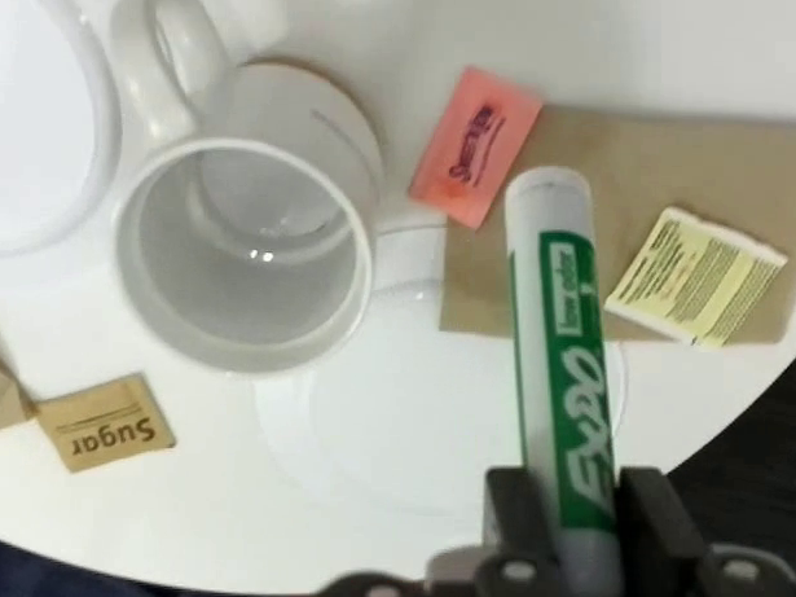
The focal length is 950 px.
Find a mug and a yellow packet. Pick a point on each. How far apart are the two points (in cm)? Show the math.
Mug: at (245, 254), depth ≈ 40.6 cm
Yellow packet: at (699, 273), depth ≈ 43.5 cm
Offset in the image plane ≈ 20.3 cm
Depth offset = 43.5 - 40.6 = 2.9 cm
Total distance = sqrt(offset in the image plane^2 + depth offset^2) = sqrt(20.3^2 + 2.9^2) = 20.5 cm
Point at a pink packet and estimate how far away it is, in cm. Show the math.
Pixel: (487, 122)
Edges: (444, 212), (507, 81)
Size in pixels = sqrt((507 - 444)^2 + (212 - 81)^2) = 145 px
Physical size ≈ 6.0 cm
Depth = focal length * physical size / size in pixels = 950 * 6.0 / 145 = 39.3 cm
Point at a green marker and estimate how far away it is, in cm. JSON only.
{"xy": [562, 387], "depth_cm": 16.9}
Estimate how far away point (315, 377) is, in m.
0.470
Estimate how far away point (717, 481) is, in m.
1.455
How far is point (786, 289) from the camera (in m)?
0.444
